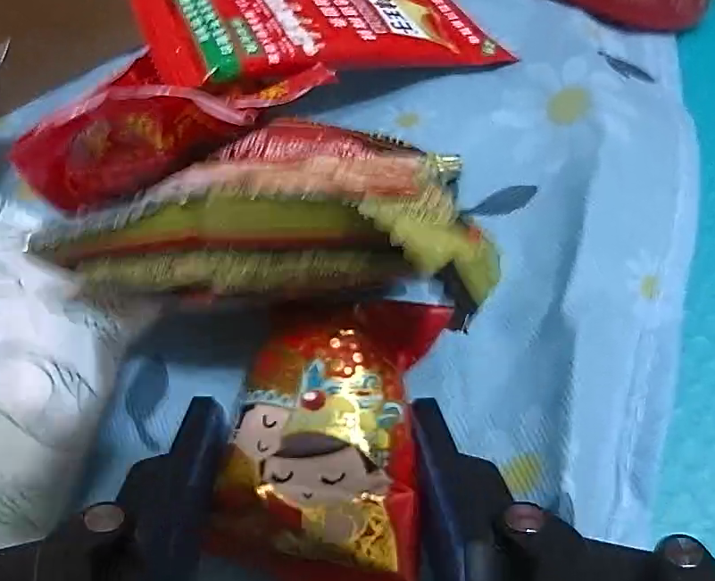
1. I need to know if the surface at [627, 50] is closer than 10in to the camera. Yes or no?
Yes.
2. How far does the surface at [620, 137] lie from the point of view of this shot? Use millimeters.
Depth: 154mm.
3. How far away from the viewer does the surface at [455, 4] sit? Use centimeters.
Maybe 21.8cm.
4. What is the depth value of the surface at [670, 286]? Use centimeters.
I'd say 13.4cm.
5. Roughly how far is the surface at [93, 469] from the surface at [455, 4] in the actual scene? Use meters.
I'd say 0.226m.
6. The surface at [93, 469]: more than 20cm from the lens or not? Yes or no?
No.
